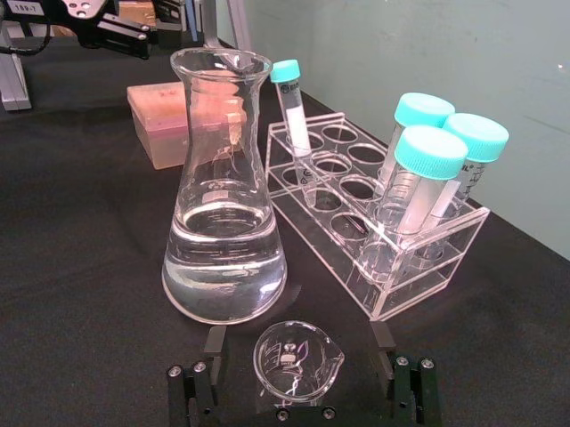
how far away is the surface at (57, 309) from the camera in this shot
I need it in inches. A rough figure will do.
9in.
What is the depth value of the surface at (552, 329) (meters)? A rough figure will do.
0.24m.
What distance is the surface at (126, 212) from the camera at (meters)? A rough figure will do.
0.29m.
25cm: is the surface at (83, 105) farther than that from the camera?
Yes.
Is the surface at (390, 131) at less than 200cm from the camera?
Yes.
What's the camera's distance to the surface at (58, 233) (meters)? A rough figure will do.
0.27m.
